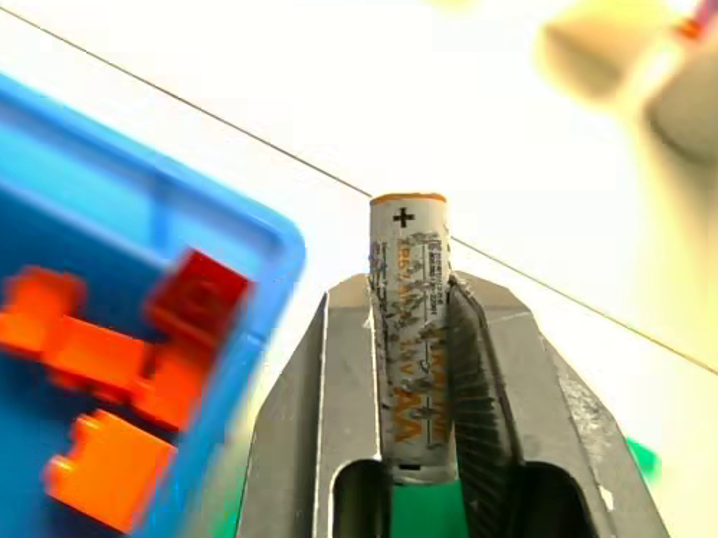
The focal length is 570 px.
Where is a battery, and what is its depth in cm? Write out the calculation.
Position in the image: (407, 255)
Endpoints: (408, 193), (415, 482)
Span in pixels = √((415 − 408)² + (482 − 193)²) = 289 px
Real span ≈ 4.4 cm
Distance from the camera = focal length × real span ÷ span in pixels = 570 × 4.4 ÷ 289 = 8.7 cm
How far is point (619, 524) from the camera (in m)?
0.054
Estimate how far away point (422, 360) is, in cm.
8.7
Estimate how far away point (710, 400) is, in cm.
29.9
